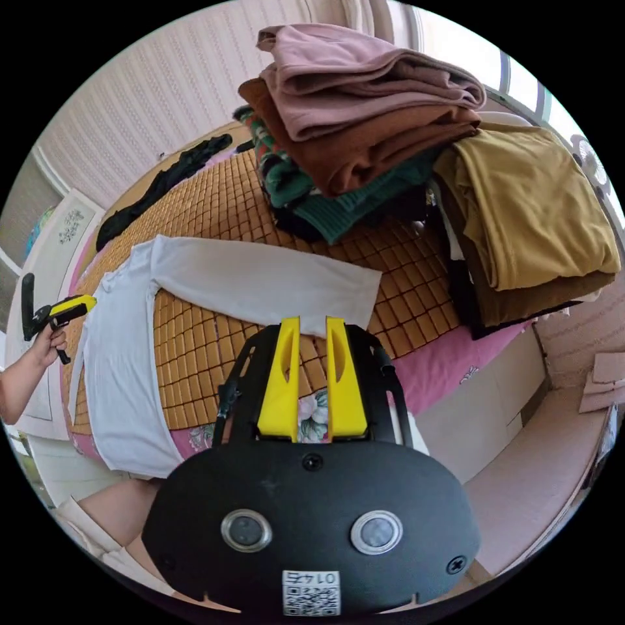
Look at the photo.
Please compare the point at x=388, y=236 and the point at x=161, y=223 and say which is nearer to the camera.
the point at x=388, y=236
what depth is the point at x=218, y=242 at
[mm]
318 millimeters
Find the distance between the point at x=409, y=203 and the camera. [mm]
237 millimeters
